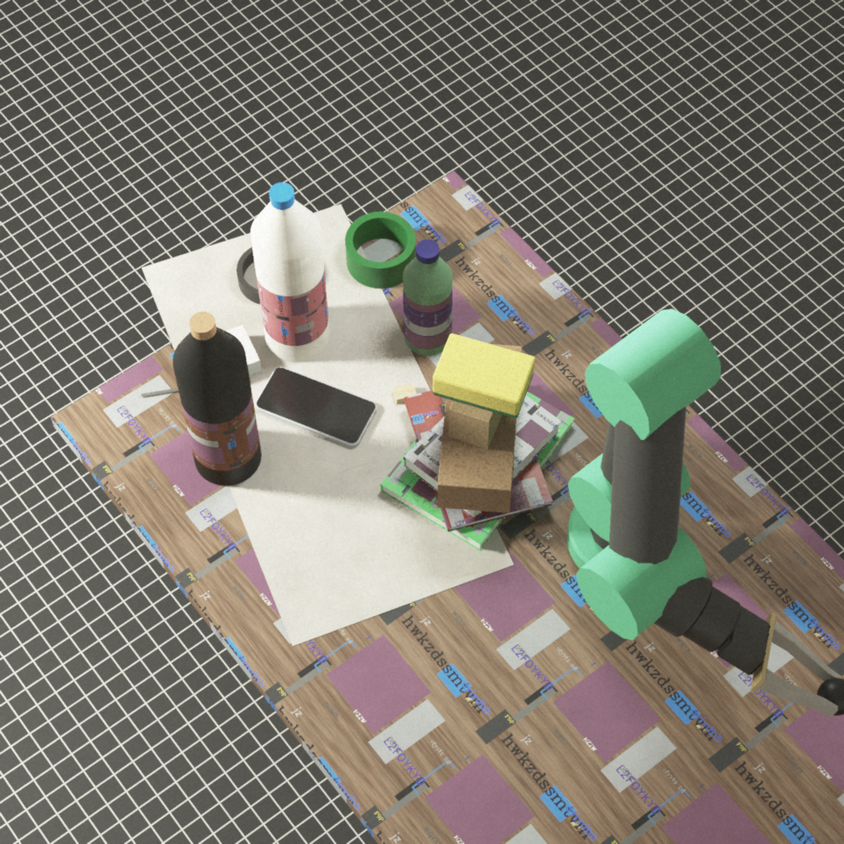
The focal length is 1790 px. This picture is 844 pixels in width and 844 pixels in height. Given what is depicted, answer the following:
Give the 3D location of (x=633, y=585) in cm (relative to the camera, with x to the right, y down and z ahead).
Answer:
(23.2, 17.9, 196.6)

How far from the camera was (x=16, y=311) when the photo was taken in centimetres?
336.2

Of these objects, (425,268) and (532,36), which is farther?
(532,36)

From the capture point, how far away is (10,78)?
12.016 feet

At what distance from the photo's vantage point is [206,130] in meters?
3.589

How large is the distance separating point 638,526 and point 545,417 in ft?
1.237

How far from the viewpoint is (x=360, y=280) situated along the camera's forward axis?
8.144 feet

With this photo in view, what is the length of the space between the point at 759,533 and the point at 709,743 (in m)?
0.295

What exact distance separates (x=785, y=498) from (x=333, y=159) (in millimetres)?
1117

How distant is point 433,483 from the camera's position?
2.281 metres

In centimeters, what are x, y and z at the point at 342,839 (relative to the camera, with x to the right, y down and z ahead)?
(-12.6, 65.9, 283.6)

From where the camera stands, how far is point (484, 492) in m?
2.199

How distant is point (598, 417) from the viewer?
2.376 metres

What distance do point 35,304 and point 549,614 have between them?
4.977ft

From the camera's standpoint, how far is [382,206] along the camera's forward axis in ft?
11.445

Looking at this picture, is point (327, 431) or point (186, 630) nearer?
point (327, 431)

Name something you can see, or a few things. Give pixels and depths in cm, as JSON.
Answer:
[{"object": "phone", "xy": [316, 407], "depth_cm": 237.5}, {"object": "block", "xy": [403, 392], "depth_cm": 238.3}]

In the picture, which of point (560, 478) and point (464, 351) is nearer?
point (464, 351)
